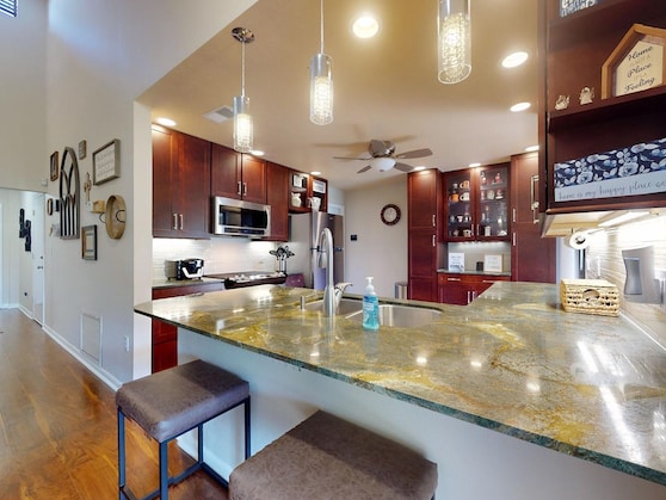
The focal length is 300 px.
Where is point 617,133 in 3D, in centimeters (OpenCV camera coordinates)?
(82, -33, 81)

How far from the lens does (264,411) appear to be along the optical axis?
1.35 meters

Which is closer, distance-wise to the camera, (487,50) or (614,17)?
(614,17)

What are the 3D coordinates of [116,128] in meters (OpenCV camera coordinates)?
(-1.81, -1.02, 2.56)

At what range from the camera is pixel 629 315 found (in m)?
1.13

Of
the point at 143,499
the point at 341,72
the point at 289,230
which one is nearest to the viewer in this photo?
the point at 143,499

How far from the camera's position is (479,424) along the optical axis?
0.52m

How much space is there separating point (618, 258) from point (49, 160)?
19.7 feet

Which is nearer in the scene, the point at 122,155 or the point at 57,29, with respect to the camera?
the point at 122,155

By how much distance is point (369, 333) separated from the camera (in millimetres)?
1043

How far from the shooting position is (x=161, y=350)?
255 centimetres

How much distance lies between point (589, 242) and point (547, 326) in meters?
1.07

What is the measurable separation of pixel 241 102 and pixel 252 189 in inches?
86.7

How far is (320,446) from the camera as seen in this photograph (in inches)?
34.9

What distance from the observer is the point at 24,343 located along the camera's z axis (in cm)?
383

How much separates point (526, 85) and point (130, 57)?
2961 millimetres

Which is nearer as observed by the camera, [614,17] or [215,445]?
[614,17]

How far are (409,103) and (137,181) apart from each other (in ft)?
7.20

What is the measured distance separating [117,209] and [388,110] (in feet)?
7.77

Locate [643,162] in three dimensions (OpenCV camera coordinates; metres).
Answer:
(0.76, -0.21, 0.69)

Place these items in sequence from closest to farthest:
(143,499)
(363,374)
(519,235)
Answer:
(363,374), (143,499), (519,235)

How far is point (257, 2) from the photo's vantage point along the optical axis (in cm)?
137

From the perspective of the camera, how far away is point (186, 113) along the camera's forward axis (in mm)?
2569
